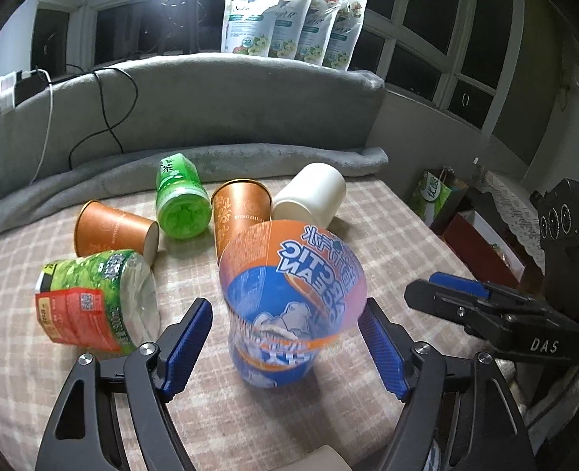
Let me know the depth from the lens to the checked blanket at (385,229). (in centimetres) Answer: Roughly 34.7 cm.
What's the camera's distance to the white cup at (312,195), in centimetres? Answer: Roughly 25.3 cm.
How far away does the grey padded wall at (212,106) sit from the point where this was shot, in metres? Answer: Roughly 0.311 m.
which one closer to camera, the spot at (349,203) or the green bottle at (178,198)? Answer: The green bottle at (178,198).
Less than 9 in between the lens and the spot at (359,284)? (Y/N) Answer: Y.
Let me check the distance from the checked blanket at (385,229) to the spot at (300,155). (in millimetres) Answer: Roughly 184 mm.
